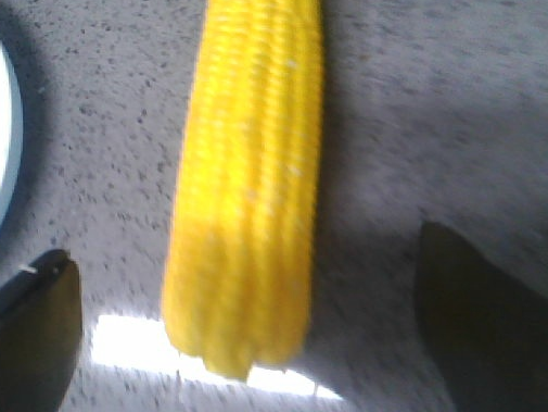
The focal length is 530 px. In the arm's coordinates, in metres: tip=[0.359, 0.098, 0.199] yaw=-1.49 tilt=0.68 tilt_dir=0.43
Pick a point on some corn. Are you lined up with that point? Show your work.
Corn: pixel (238, 273)
Spot straight below the gripper: (299, 285)
Gap right in the picture ≈ -0.017 m
Gap up in the picture ≈ 0.004 m
Picture right, in the arm's axes = (cos(yaw), sin(yaw)) = (cos(-1.49), sin(-1.49)) = (0.081, -0.997)
Picture up, in the arm's axes = (-sin(yaw), cos(yaw)) = (0.997, 0.081)
Move = gap right × picture right + gap up × picture up = -0.017 × (0.081, -0.997) + 0.004 × (0.997, 0.081) = (0.003, 0.017) m
New position = tip + move = (0.359, 0.098) + (0.003, 0.017) = (0.362, 0.115) m
Length of the move = √(0.003² + 0.017²) = 0.017 m
Lined up (within 0.02 m)? 0.017 < 0.02, so yes
